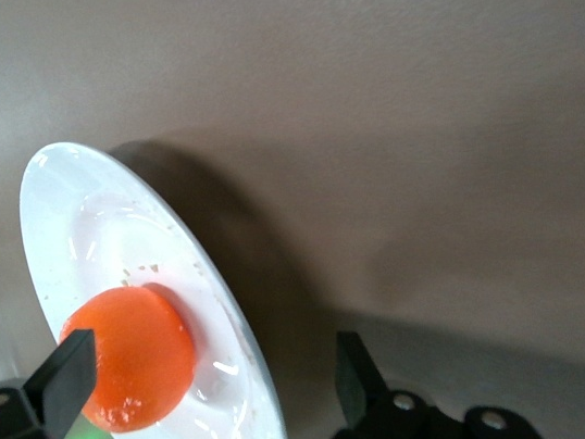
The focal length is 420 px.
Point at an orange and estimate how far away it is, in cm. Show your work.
Location: (144, 347)
Opposite edges: (111, 289), (151, 424)
Size in the image = sqrt((151 - 111)^2 + (424 - 289)^2) = 141 px
Physical size: about 6.9 cm
Depth = focal length * physical size / size in the image = 420 * 6.9 / 141 = 20.6 cm
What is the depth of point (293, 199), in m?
0.16
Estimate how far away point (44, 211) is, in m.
0.27
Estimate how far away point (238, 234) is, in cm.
18.6
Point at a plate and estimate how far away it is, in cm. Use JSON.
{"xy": [100, 233], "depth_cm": 26.0}
